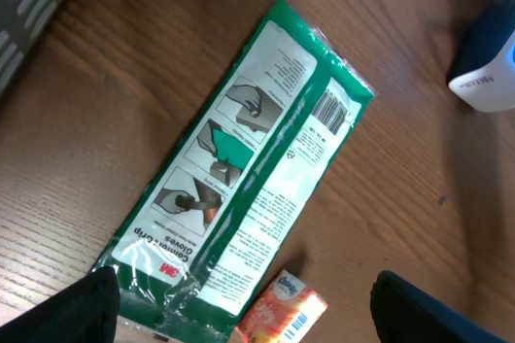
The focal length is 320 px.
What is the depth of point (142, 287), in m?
0.26
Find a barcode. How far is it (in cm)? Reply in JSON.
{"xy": [329, 112], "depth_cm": 30.7}
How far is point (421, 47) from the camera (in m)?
0.36
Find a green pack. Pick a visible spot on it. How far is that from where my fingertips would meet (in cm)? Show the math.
Where the fingertips would meet: at (244, 286), depth ≈ 9.5 cm
Green pack: at (200, 236), depth ≈ 26.7 cm
Forward = object depth - fingertip depth = 26.7 - 9.5 = 17.2 cm
Right of the fingertips ≈ -3.9 cm
Down from the fingertips ≈ 1.8 cm
Straight-line distance = √(forward² + right² + down²) = √(17.2² + (-3.9)² + 1.8²) = 17.7 cm
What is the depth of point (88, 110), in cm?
24.0
